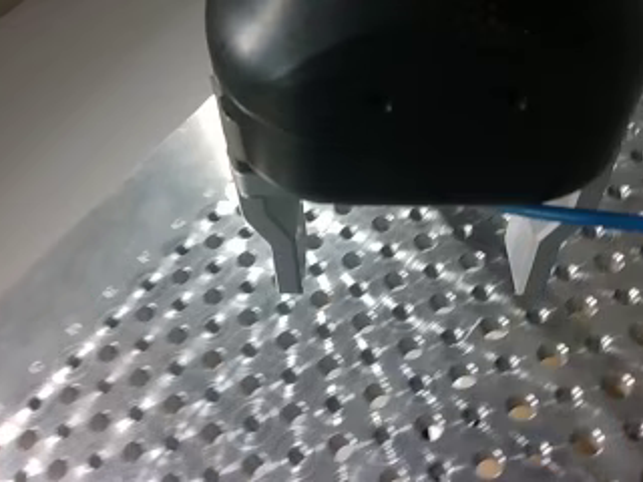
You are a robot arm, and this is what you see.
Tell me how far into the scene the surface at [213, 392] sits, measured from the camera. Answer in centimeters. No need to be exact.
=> approximately 21 centimeters
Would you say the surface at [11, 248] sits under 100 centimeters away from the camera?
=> no
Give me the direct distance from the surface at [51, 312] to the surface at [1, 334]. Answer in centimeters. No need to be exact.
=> approximately 2 centimeters
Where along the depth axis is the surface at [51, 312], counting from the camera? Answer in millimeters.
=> approximately 262 millimeters
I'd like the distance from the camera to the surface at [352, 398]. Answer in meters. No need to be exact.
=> approximately 0.20 meters
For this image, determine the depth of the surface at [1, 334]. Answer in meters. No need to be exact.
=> approximately 0.26 meters
